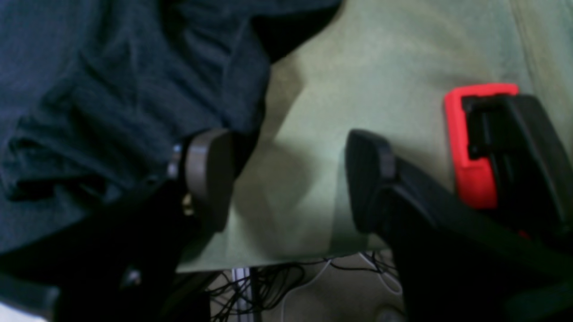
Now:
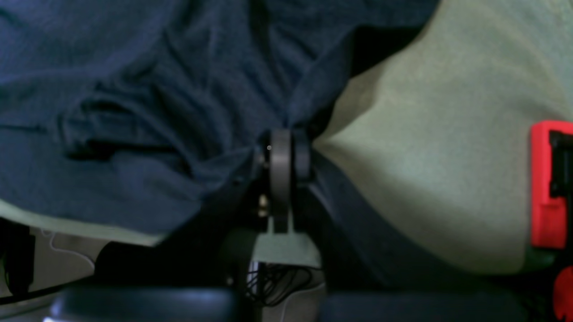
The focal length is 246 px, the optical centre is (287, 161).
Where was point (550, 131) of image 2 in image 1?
[463, 97]
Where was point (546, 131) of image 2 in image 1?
[458, 98]
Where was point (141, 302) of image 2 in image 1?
on the gripper
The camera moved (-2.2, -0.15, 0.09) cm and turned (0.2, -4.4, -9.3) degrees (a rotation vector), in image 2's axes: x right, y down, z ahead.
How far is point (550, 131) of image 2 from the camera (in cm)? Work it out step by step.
Match in image 1: (463, 97)
Lens distortion: too large to triangulate
Depth by eye ≈ 10.2 cm
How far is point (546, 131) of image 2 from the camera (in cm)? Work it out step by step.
Match in image 1: (458, 98)
Lens distortion: small
With the camera's turn undone = (458, 98) rotated by (-0.2, 4.4, 9.3) degrees = (496, 127)
Disparity in x = 496 - 546 = -50 px
Pixels from centre = 496 - 287 = 209 px
Depth = (focal length * move right - pixels from centre * move ahead) / disparity = (246 * (-2.2) - 209 * 0.09) / (-50) = (-541.2 - 18.81) / (-50) = -560.01 / (-50) = 11.2 cm
